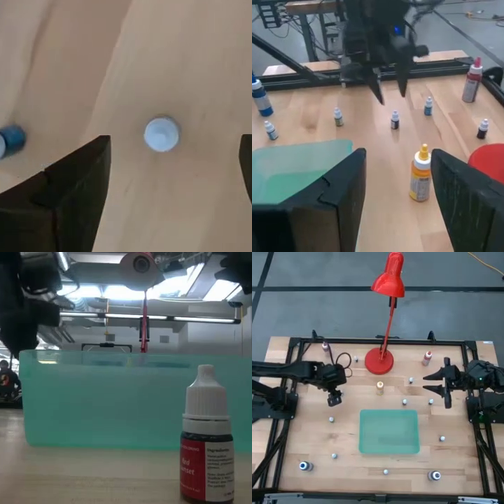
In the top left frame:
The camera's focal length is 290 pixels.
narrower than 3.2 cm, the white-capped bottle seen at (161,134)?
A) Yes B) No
A

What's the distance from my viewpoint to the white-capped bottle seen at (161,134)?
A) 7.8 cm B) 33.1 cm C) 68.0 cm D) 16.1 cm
D

